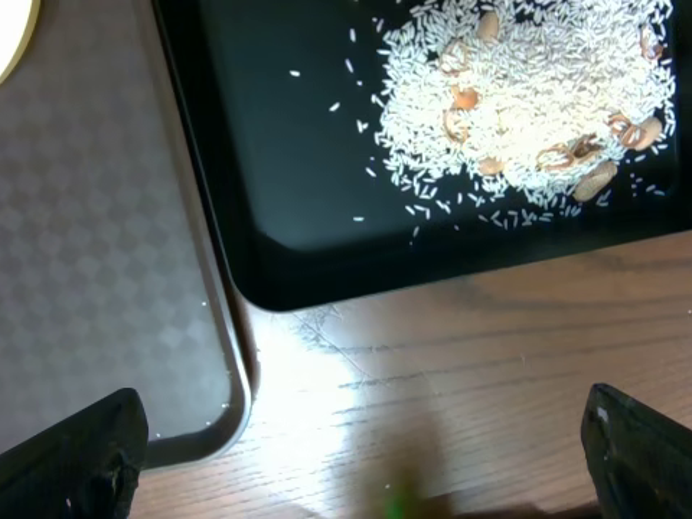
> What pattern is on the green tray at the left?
It's grey-brown, not green, with a checkered pattern.
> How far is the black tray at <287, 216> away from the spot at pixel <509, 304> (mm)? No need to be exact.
147
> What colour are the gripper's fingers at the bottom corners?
The gripper's fingers are black.
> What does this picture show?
Two trays sit side by side on a wooden surface, one holding a pile of white rice-like grains mixed with brownish pieces, with dark gripper fingers at the bottom corners.
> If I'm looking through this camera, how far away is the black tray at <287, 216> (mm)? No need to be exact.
272
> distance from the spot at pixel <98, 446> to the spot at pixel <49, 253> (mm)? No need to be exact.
237
